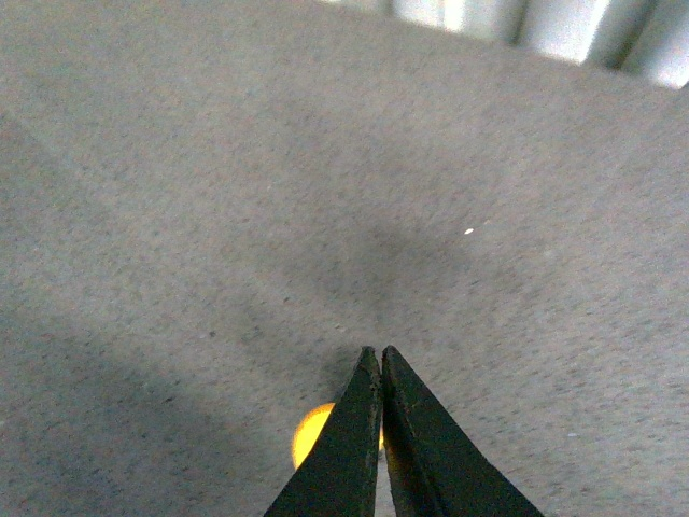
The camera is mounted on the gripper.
The distance from the camera to pixel [452, 334] is 292 mm.
The distance from the camera to pixel [334, 186] comes out to 357 mm.
From pixel [334, 186] to pixel [458, 35] it is 223 mm.
